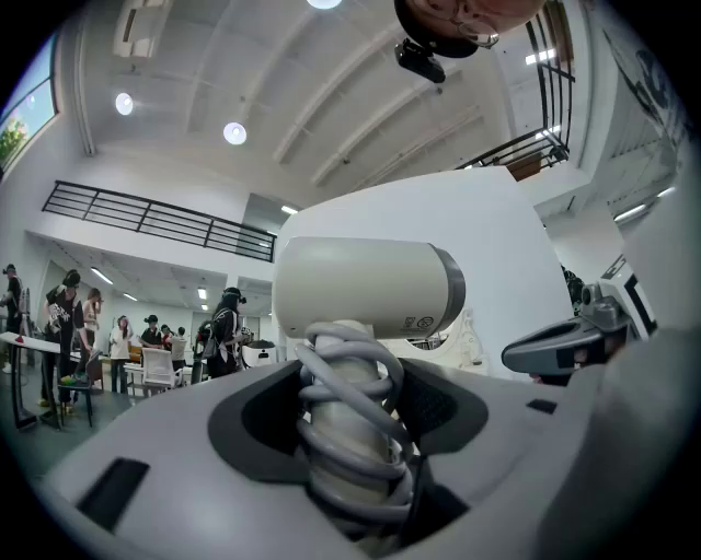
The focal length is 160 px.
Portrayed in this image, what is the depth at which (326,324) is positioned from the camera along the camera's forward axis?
3.70 inches

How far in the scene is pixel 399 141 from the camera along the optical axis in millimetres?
3771

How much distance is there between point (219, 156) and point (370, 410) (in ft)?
16.841

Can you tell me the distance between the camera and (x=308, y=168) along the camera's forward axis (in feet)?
13.809

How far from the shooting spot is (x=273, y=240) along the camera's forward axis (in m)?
3.590

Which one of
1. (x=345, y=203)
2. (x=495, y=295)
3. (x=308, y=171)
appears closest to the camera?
(x=495, y=295)

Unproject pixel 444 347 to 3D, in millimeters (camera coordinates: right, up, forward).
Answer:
(581, -425, 912)

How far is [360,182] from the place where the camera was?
4.917 m

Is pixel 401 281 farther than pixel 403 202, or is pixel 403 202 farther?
pixel 403 202

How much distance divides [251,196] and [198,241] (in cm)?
184.4

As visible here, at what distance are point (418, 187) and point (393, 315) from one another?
1.495m

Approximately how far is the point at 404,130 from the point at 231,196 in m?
4.746

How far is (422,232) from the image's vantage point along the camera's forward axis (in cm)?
116.5

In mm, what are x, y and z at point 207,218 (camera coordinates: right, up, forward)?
(-2936, 1258, 2652)

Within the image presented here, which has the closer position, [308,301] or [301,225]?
[308,301]

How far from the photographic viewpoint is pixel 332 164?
410.7 cm

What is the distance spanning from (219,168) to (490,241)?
5034 millimetres

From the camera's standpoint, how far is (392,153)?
410.3 centimetres

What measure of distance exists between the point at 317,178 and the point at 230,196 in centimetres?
246.3

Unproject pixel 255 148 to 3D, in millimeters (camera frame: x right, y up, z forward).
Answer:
(-2443, 3380, 3238)

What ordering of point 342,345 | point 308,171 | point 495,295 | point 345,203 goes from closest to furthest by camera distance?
point 342,345 < point 495,295 < point 345,203 < point 308,171

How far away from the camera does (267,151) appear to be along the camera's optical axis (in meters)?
3.425

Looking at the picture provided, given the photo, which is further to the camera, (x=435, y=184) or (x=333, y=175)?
(x=333, y=175)
